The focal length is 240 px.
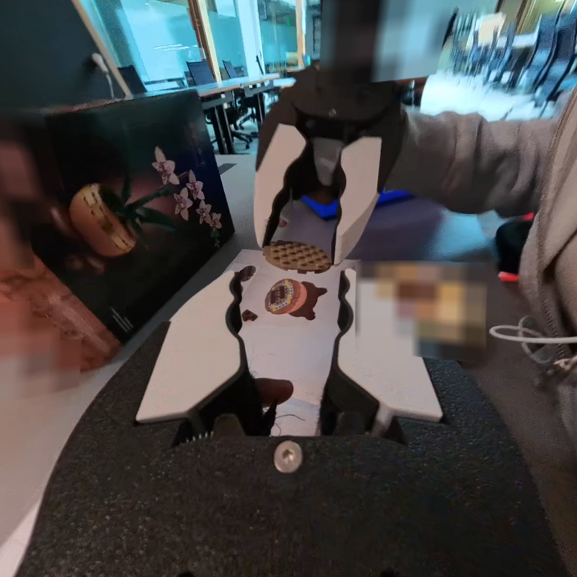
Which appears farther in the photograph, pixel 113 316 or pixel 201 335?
pixel 113 316

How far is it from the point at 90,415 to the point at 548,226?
29.4 cm

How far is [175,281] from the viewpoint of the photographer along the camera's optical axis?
30.5cm

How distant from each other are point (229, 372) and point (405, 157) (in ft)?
0.951

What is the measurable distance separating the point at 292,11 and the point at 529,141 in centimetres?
729.4

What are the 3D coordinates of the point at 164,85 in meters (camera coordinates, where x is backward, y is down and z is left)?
(-4.293, -3.585, 2.197)

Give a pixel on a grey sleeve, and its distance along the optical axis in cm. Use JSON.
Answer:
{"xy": [468, 162], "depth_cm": 26.4}

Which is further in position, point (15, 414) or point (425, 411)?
point (15, 414)

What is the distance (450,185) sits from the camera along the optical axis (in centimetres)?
28.4

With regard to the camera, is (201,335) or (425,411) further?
(201,335)

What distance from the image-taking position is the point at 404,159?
0.262 metres

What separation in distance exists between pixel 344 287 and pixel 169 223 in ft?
0.794

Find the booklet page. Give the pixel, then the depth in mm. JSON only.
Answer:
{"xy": [290, 343], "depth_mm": 236}

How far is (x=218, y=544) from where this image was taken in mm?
39

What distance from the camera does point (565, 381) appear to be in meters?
0.167

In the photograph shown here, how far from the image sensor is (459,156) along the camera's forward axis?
0.262 meters

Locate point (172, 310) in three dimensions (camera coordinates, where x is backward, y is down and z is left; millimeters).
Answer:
(-287, 26, 139)

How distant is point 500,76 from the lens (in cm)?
393.2

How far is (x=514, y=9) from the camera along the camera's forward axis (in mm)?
3844
